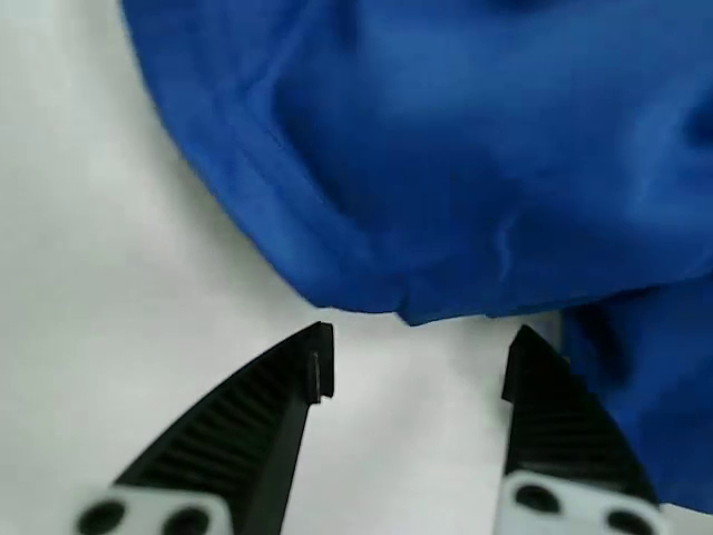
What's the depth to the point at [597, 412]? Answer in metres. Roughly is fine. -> ~0.09m.
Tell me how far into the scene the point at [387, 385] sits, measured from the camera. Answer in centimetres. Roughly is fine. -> ~19cm.
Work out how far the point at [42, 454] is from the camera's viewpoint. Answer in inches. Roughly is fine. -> ~8in.
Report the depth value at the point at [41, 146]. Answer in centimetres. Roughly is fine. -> ~17cm.
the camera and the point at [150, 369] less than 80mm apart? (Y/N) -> N.
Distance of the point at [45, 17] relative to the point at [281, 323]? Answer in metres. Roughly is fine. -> ~0.13m.
